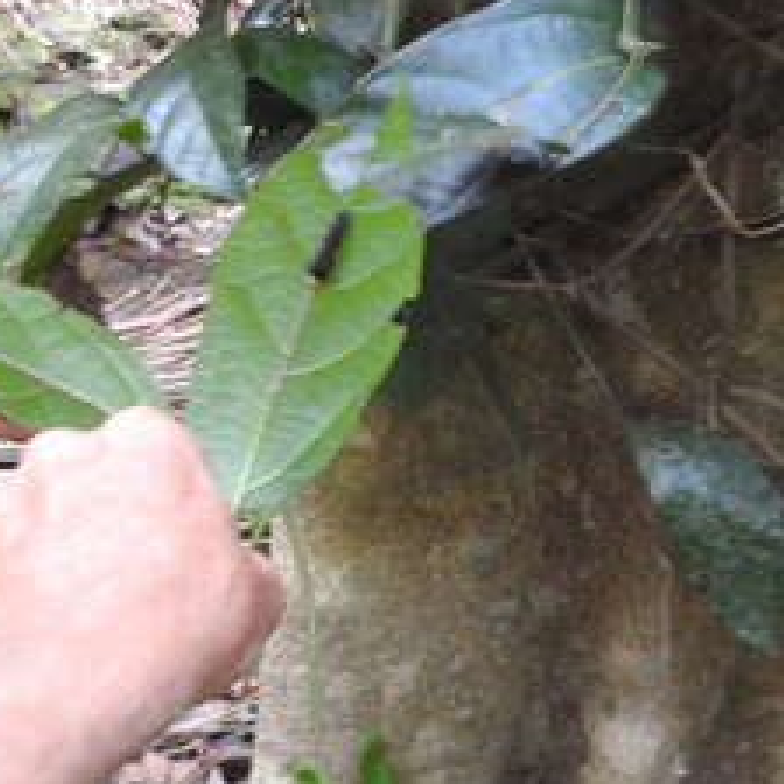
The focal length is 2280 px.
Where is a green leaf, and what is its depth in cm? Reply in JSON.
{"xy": [299, 330], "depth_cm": 81.6}
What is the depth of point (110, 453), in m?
0.80
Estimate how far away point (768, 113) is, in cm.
103.2
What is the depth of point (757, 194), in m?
1.06
